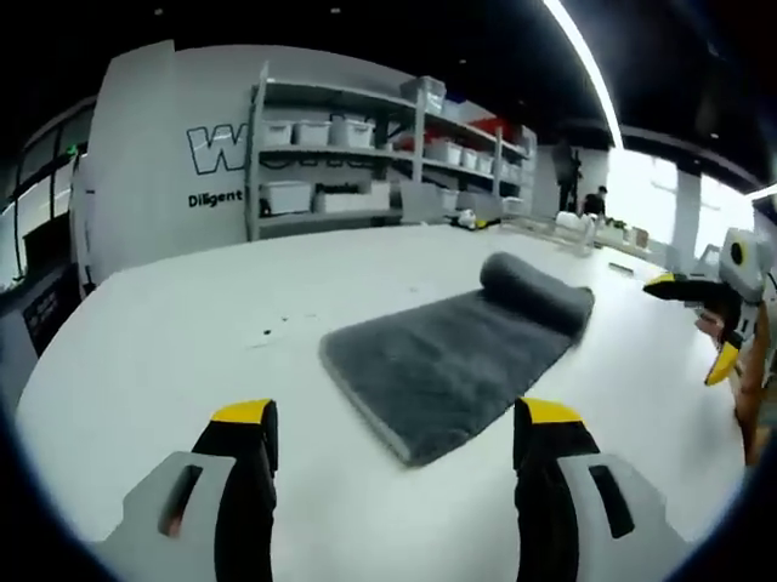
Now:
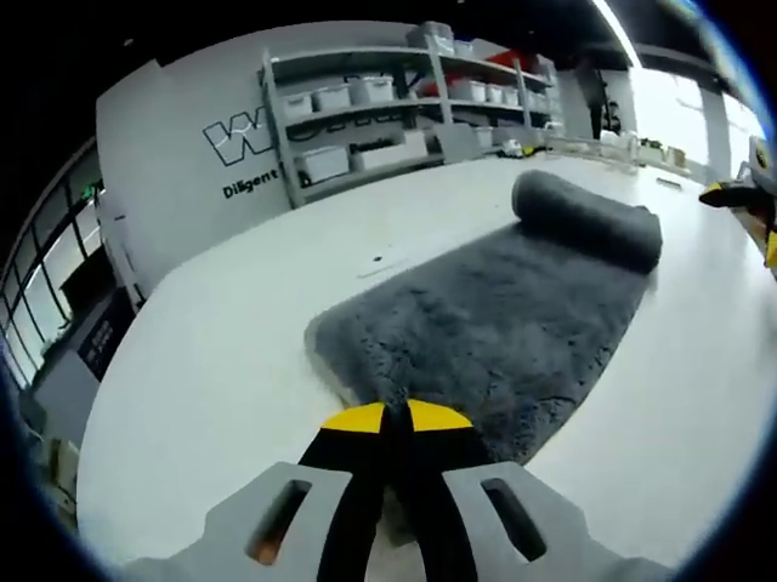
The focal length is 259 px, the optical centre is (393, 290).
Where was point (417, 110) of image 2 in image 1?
[390, 162]
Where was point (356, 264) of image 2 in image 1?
[251, 332]
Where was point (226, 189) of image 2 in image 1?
[191, 198]
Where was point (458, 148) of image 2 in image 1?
[418, 208]
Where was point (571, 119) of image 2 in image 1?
[539, 193]
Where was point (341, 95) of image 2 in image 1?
[321, 132]
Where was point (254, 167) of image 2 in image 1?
[222, 183]
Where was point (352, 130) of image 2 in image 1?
[323, 169]
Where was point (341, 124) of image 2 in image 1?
[314, 160]
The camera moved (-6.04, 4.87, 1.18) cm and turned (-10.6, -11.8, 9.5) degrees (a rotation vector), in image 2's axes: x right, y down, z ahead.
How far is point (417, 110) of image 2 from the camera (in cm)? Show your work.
Same point in image 1: (390, 162)
Lens distortion: too large to triangulate
Estimated depth ~ 234.7 cm
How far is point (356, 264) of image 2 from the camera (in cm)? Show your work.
Same point in image 1: (251, 332)
Lens distortion: too large to triangulate
Estimated depth ~ 29.4 cm
